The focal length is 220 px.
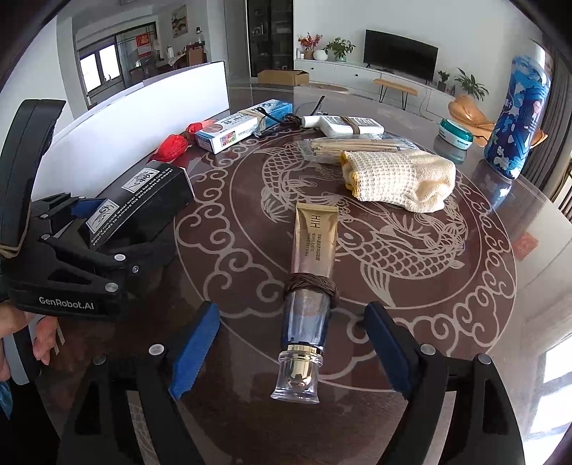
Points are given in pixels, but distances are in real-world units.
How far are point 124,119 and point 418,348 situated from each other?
0.371m

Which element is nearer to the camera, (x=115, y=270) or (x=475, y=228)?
(x=115, y=270)

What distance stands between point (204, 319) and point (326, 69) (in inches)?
122.68

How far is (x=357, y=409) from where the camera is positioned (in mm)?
88

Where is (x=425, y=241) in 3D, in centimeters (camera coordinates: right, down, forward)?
(11.1, -0.4, 15.5)

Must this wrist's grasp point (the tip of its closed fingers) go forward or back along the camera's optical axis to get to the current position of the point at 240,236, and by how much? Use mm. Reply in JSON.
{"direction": "forward", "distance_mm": 29}

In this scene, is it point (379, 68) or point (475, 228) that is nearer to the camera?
point (475, 228)

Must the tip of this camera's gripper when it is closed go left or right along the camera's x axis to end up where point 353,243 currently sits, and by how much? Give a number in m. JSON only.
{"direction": "right", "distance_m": 0.045}

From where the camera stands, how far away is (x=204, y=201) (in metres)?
0.183

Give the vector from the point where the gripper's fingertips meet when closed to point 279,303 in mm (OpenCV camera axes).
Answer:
(-8, -2, -2)

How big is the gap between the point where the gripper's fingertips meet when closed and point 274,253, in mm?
39

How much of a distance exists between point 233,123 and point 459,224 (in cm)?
27.8

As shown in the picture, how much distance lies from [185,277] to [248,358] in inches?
2.77

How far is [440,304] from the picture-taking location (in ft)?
0.398

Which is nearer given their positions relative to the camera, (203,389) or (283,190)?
(203,389)

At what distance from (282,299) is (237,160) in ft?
0.543

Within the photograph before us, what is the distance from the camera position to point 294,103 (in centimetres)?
36.3

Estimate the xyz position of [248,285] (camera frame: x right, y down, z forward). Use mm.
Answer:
(-26, 25, 134)

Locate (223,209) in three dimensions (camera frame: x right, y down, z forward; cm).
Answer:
(-5.6, -3.0, 17.6)

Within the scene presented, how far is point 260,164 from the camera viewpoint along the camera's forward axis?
0.218m

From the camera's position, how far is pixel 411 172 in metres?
0.153

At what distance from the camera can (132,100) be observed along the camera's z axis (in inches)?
7.52

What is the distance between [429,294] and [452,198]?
137 millimetres

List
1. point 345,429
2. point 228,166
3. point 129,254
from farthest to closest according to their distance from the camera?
1. point 228,166
2. point 129,254
3. point 345,429

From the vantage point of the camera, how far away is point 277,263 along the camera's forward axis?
5.67 inches

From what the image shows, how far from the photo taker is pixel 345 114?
0.324 meters

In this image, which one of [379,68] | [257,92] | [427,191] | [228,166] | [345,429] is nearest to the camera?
[345,429]
